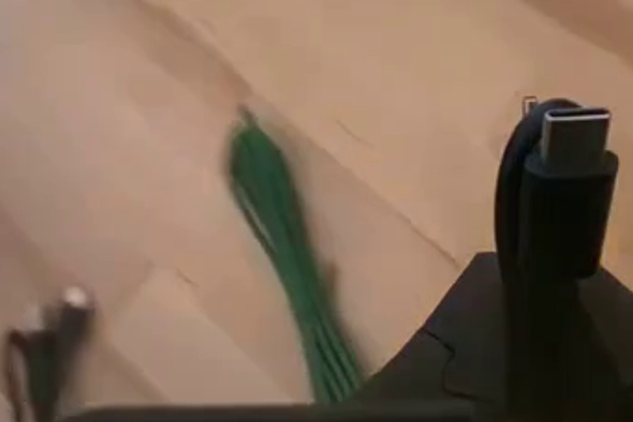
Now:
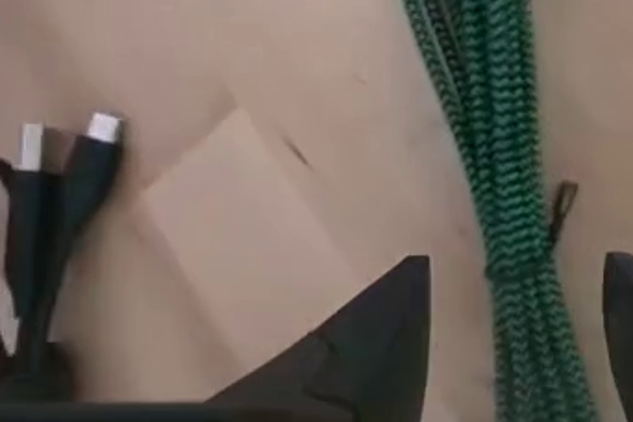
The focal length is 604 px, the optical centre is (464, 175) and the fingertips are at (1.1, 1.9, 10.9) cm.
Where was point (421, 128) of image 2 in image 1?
[252, 257]
